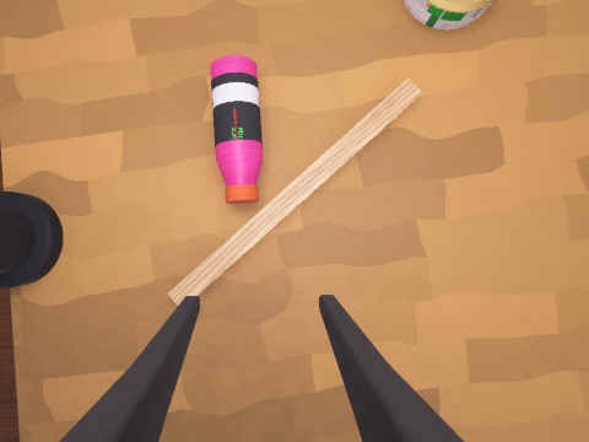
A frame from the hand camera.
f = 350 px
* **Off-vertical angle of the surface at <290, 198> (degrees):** 90°
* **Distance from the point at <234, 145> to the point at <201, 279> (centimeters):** 12cm
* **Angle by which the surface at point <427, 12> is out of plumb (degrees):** 0°
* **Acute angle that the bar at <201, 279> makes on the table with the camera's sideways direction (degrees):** 42°
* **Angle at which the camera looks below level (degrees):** 86°
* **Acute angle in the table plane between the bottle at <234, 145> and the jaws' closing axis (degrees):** 86°
